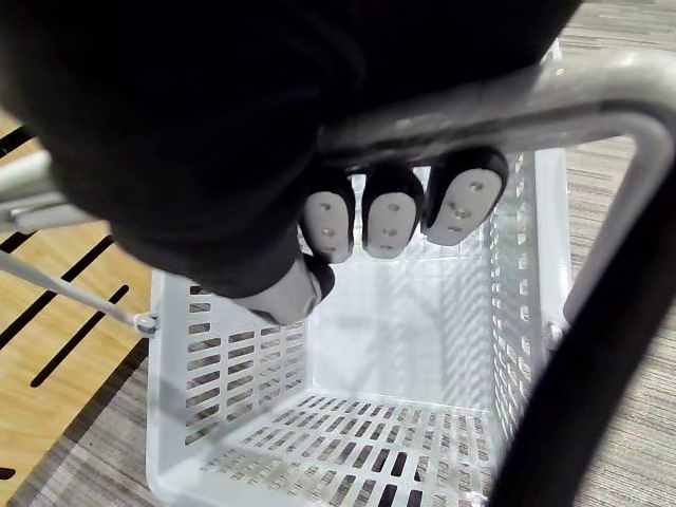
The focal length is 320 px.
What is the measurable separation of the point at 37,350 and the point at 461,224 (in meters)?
0.655

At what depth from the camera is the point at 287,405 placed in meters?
0.345

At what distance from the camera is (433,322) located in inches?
14.10

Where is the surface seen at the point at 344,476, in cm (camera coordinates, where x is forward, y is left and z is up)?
(23.8, -1.2, -15.8)

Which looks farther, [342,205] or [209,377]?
[209,377]

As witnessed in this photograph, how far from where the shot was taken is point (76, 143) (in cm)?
4.9

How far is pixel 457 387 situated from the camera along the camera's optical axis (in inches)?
13.42

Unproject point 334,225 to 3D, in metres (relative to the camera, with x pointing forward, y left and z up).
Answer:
(0.096, -0.002, 0.012)

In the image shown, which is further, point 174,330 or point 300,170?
point 174,330

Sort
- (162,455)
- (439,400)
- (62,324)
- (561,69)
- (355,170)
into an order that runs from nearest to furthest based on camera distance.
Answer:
1. (561,69)
2. (355,170)
3. (162,455)
4. (439,400)
5. (62,324)

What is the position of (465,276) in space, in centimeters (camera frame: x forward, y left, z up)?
(35.0, -15.0, -1.1)

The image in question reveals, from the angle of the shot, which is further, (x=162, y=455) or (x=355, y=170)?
(x=162, y=455)

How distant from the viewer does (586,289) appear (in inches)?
2.48

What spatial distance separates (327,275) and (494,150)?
70 mm

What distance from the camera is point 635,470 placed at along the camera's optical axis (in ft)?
1.389

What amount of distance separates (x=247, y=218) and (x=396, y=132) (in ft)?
0.121

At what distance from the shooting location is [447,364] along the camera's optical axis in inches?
13.69

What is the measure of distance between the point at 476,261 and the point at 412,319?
95 mm

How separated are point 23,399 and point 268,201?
67.9 cm

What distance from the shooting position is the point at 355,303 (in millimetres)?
390

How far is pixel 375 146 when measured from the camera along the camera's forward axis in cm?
7.2

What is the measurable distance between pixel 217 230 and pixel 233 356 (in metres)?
0.256

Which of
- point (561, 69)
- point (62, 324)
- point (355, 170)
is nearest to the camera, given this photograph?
point (561, 69)
